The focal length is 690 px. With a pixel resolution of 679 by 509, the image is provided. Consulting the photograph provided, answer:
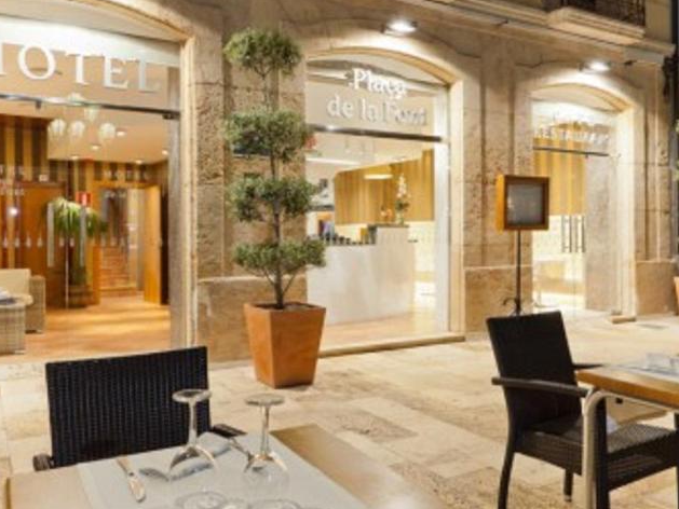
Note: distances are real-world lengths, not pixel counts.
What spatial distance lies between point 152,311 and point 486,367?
5.98 metres

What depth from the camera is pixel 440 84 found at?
310 inches

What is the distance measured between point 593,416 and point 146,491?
1435 mm

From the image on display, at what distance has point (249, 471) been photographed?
59.5 inches

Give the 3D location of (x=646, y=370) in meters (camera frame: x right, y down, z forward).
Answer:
(1.10, 0.42, 2.40)

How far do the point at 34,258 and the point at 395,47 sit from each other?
609cm

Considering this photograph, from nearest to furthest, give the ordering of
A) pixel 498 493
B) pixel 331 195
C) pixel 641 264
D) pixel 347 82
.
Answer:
pixel 498 493 → pixel 347 82 → pixel 641 264 → pixel 331 195

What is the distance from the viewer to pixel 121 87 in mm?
6168

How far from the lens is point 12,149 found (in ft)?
35.0

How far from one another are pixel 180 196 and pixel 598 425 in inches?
191

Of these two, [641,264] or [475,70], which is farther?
[641,264]

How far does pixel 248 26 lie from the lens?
6.50 metres

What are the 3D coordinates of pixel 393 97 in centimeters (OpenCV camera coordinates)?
(60, -172, 757)

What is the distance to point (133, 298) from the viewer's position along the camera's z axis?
39.4 feet

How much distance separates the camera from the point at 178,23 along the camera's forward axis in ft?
20.2

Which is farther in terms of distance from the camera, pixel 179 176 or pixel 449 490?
pixel 179 176

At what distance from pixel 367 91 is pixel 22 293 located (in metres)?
4.55

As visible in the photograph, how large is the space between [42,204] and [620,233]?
25.6 ft

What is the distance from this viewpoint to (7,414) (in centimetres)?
480

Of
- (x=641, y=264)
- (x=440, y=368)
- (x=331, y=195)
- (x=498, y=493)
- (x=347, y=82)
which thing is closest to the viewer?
(x=498, y=493)

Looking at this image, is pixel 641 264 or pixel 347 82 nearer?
pixel 347 82

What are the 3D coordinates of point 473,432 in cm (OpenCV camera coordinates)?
(80, 107, 407)

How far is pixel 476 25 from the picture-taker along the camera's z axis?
7843mm
